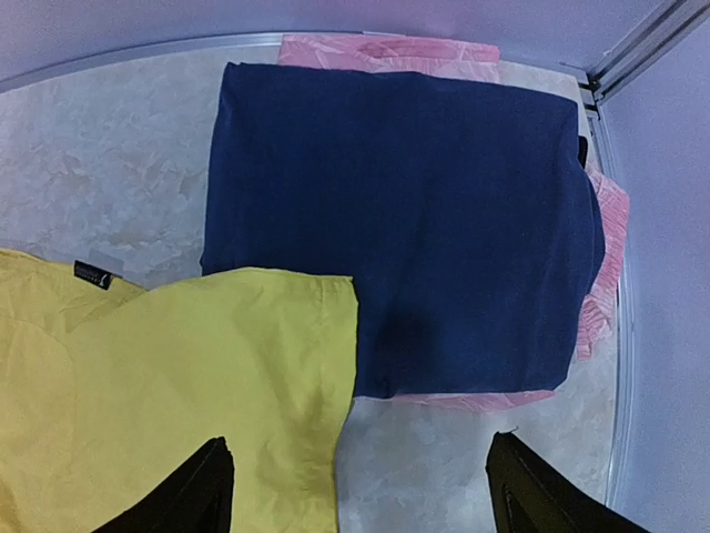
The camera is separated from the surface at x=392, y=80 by 25.7 cm.
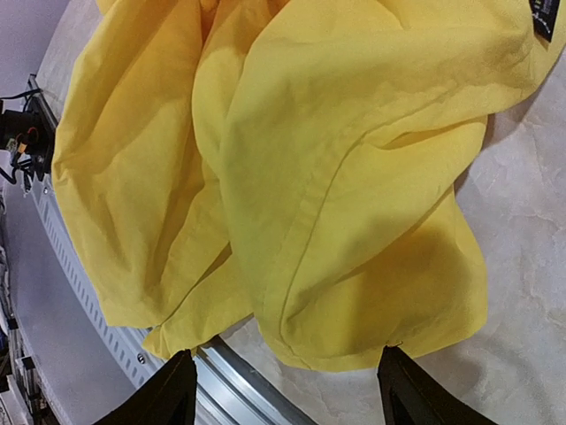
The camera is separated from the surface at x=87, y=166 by 13.0 cm.
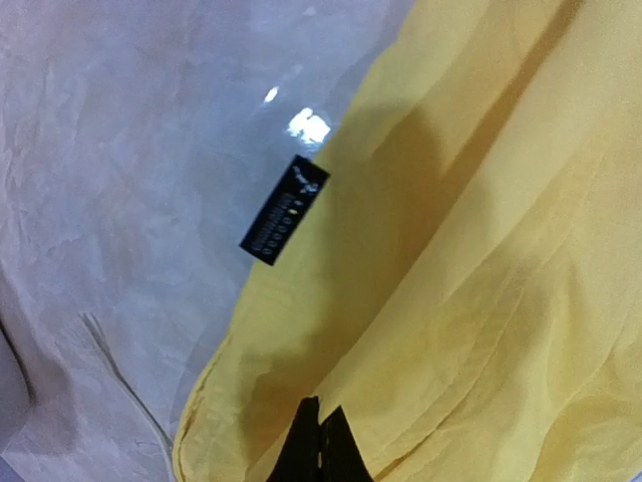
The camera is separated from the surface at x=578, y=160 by 10.9 cm.
